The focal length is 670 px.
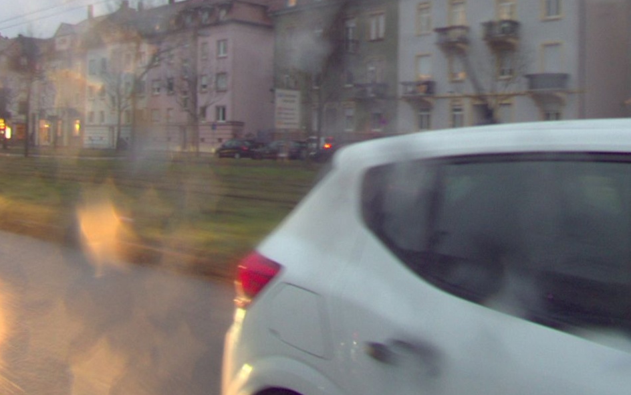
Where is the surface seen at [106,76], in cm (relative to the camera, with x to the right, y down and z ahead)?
(-2444, -1401, 8066)

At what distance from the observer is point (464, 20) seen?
1701 inches

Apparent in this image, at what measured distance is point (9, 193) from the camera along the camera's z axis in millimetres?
15004

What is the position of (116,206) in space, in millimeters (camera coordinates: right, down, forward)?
(-3434, 105, 12224)

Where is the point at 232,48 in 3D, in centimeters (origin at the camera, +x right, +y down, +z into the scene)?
(-770, -1360, 6240)

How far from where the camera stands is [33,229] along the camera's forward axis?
1042 cm

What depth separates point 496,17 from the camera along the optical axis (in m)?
41.4

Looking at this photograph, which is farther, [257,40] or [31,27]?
[257,40]

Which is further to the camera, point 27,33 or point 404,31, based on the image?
point 404,31

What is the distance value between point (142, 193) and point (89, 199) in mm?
1824

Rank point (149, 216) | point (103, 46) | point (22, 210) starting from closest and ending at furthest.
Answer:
point (149, 216) < point (22, 210) < point (103, 46)

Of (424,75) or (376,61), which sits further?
(376,61)

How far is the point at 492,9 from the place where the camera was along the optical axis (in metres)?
41.5

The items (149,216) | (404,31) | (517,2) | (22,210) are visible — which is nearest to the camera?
(149,216)

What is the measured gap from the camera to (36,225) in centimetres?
1037

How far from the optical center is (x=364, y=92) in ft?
164

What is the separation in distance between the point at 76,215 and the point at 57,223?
395mm

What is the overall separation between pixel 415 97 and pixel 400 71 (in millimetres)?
3097

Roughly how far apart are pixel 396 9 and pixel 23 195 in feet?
123

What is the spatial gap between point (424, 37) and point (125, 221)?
3905 cm

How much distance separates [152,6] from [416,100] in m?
20.7

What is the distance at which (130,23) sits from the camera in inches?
1266

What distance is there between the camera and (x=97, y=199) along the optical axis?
13776 mm
